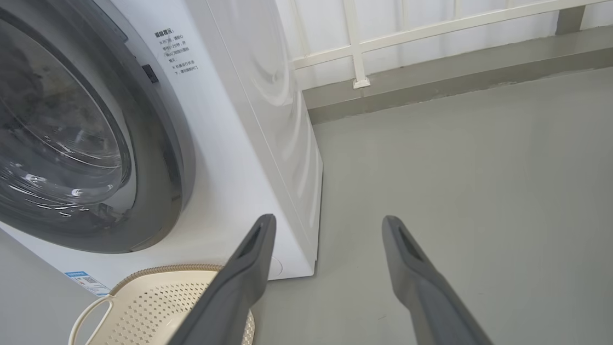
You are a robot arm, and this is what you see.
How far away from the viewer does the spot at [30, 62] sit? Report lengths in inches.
about 12.6 inches

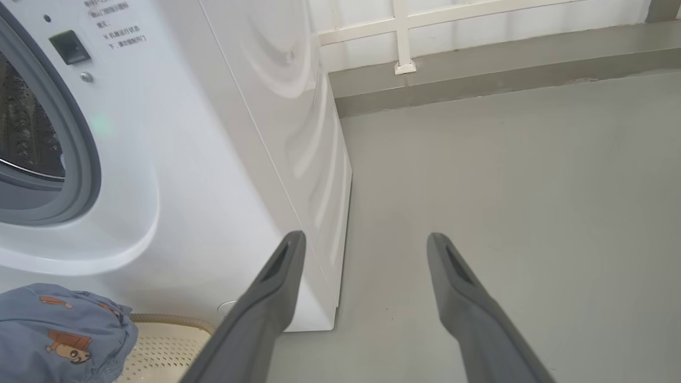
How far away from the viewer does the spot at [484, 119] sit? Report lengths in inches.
about 32.6 inches

